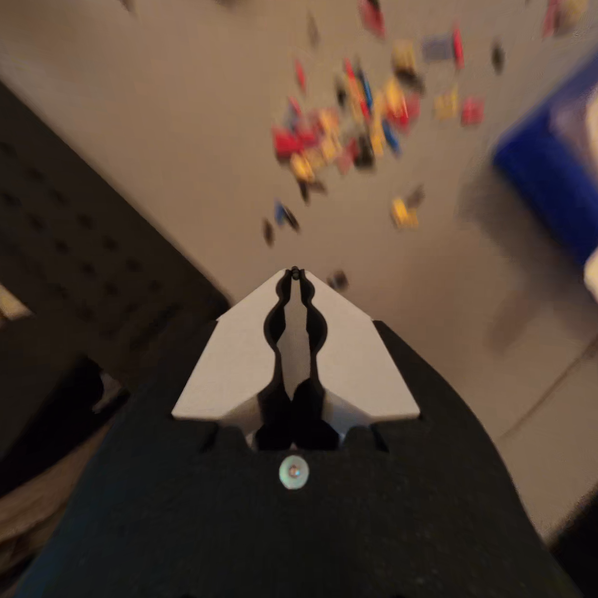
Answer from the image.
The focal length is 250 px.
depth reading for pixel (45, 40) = 18 cm.
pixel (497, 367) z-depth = 23 cm.
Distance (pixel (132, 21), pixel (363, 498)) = 31 cm.
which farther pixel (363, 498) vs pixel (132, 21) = Pixel (132, 21).
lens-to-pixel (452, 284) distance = 22 cm.
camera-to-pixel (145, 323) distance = 18 cm.
